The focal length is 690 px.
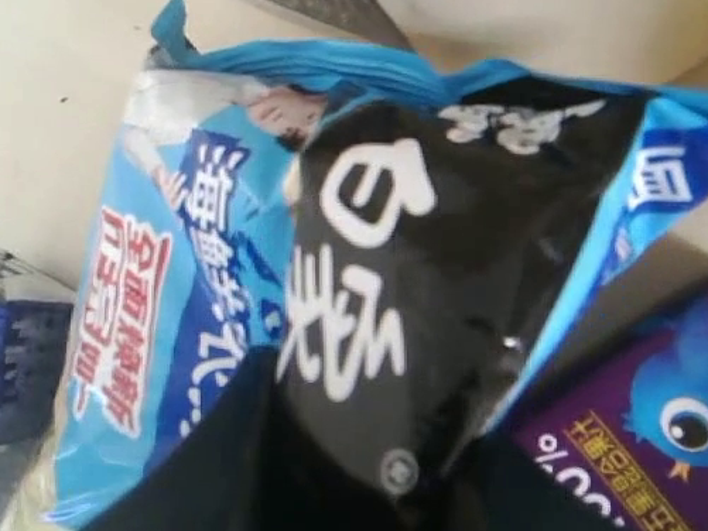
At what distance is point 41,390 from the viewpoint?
0.611 feet

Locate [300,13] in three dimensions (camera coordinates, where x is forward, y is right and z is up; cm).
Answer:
(19.0, -1.5, 7.1)

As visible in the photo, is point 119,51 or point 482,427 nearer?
point 482,427

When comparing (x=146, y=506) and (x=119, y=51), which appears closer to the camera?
(x=146, y=506)

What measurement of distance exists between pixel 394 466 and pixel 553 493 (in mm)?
17

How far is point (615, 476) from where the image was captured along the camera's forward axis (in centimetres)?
12.8

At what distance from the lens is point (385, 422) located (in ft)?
0.263

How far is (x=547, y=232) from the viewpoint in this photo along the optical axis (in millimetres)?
77

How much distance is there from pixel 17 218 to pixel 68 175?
0.023 m

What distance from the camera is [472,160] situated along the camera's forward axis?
0.082 meters

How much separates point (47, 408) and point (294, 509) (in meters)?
0.129

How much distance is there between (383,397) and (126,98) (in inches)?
6.60

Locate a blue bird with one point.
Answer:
[690,438]

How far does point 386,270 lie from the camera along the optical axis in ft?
0.265

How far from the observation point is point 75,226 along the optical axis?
0.216 metres

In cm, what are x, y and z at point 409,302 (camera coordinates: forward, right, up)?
(8.0, 0.6, -0.4)

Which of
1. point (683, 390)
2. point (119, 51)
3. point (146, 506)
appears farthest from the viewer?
point (119, 51)

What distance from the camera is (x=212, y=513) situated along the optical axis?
0.075 metres
